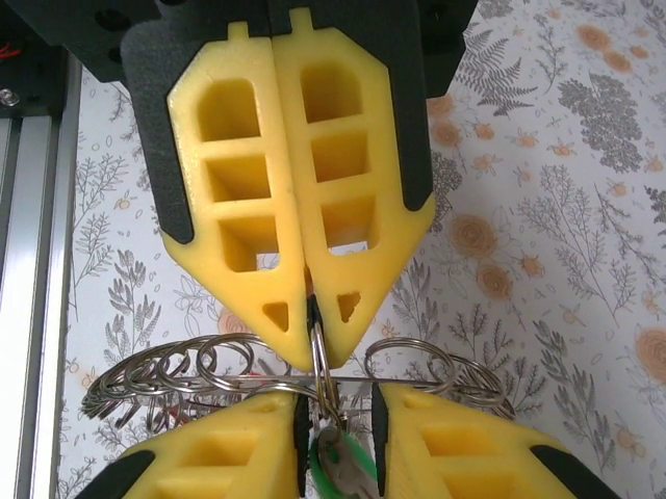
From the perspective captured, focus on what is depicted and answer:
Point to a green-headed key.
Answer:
[338,463]

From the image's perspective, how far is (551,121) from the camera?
1.326 feet

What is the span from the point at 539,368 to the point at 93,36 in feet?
1.058

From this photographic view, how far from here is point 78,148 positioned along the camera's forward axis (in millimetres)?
329

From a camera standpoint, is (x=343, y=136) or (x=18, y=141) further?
(x=18, y=141)

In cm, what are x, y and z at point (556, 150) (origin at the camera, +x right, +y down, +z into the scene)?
(21.2, -9.6, 38.9)

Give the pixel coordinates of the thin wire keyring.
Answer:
(324, 374)

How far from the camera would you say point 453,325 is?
30.4 centimetres

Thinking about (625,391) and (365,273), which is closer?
(365,273)

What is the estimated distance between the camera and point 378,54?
0.072m

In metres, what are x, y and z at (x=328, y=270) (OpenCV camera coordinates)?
(-0.001, 0.004, 0.078)

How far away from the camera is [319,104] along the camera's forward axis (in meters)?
0.082

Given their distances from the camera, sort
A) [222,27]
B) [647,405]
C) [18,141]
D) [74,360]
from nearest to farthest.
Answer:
[222,27], [74,360], [647,405], [18,141]

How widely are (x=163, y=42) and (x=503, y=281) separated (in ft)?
1.012

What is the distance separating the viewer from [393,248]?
7.8 centimetres

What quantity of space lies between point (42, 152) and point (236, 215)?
34.1cm

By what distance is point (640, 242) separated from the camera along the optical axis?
35.6cm

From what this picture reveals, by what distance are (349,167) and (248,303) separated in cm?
3.4

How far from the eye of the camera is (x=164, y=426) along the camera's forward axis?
0.248 meters
